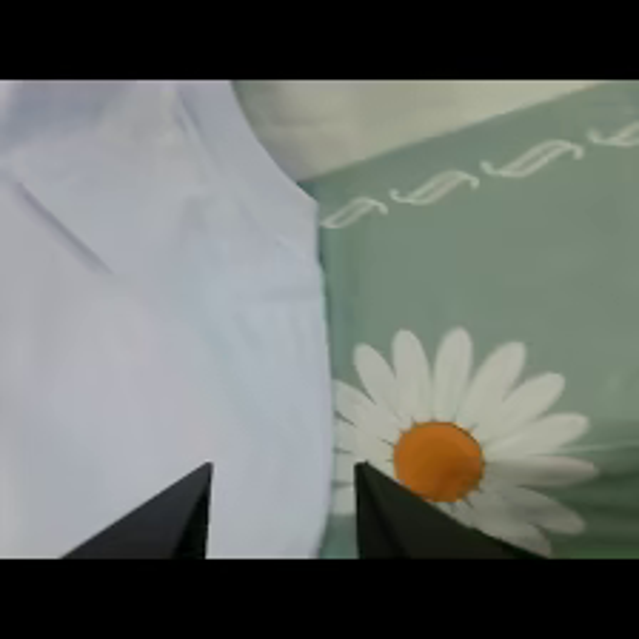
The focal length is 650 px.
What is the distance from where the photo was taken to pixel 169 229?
30.9 cm

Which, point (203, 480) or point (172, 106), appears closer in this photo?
point (203, 480)

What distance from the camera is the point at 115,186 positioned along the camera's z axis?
0.316 metres

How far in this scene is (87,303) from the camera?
0.339 m

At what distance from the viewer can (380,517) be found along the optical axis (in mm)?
165

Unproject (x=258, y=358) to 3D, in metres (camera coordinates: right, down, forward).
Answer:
(-0.009, 0.001, 0.301)

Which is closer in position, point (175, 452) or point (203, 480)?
point (203, 480)

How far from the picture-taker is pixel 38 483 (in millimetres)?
387

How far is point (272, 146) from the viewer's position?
280mm

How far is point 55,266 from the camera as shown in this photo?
0.341 m

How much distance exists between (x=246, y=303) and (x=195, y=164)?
67 mm

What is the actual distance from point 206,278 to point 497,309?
0.132 meters

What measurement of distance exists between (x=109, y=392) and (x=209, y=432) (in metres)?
0.064

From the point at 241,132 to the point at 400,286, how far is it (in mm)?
98

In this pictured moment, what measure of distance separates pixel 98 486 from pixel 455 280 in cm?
22.8

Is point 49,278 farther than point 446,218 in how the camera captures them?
Yes

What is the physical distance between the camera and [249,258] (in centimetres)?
29.5

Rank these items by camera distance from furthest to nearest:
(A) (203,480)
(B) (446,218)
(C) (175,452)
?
(C) (175,452), (B) (446,218), (A) (203,480)

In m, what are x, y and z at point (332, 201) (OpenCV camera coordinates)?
(0.023, -0.065, 0.274)

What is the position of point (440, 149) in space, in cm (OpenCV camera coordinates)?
(6.2, -7.8, 24.6)

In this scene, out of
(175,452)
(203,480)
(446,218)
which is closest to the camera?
(203,480)

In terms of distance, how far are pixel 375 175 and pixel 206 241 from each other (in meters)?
0.084

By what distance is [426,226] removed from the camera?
25.4 cm
